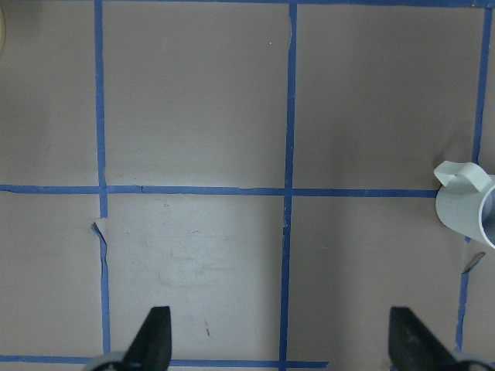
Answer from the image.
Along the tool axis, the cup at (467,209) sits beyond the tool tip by 23cm.
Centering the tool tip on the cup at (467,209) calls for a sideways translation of 22cm right.
